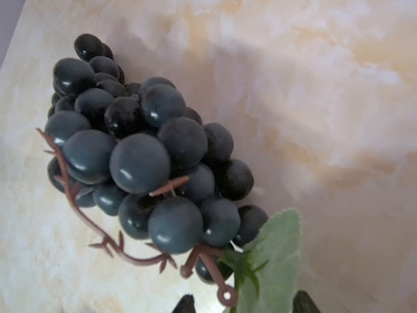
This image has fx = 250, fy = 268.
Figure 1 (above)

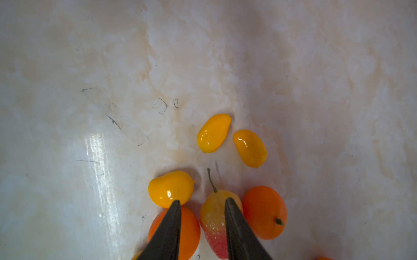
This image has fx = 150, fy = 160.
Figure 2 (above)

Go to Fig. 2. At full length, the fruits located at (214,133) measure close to 1.5 in.
